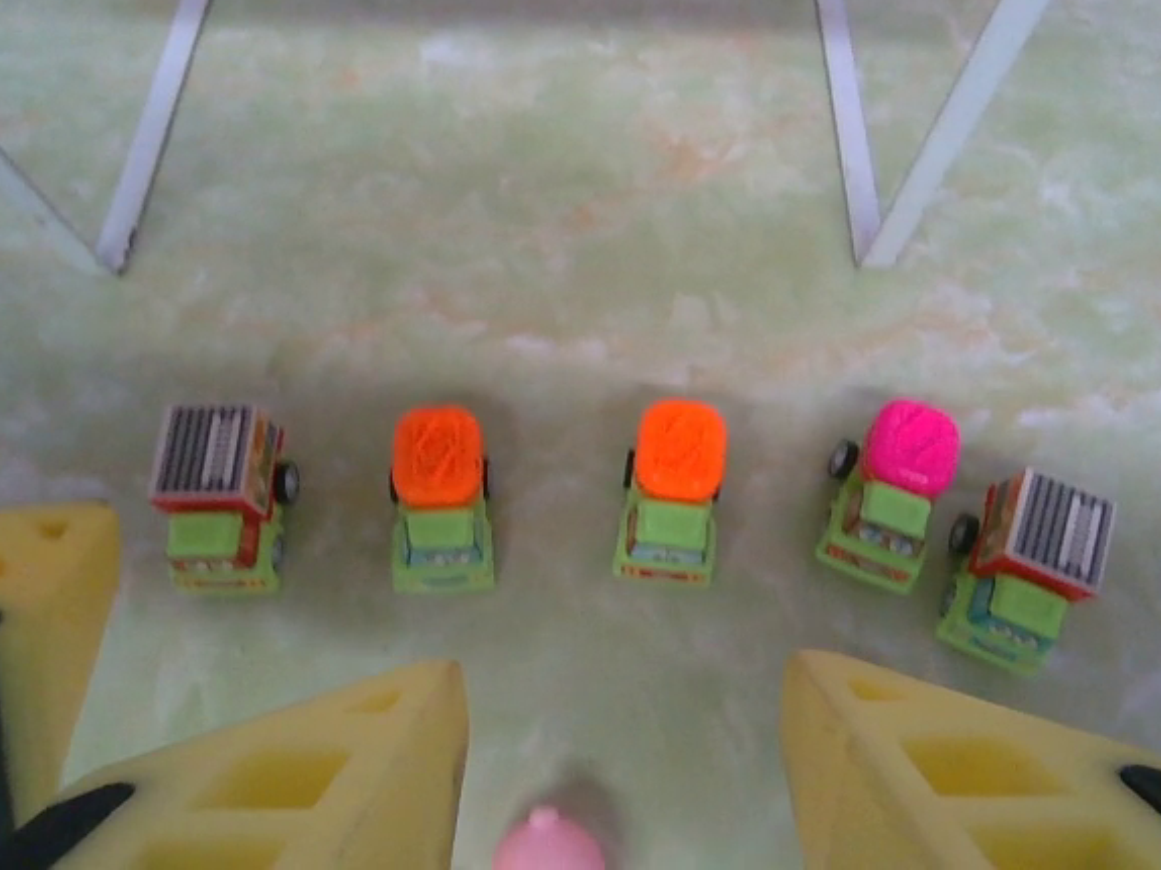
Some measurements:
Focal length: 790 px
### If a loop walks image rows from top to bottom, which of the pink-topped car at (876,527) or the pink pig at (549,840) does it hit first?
the pink-topped car

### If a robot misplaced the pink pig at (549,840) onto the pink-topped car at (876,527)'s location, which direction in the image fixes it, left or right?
left

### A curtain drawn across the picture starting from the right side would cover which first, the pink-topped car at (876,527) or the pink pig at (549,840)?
the pink-topped car

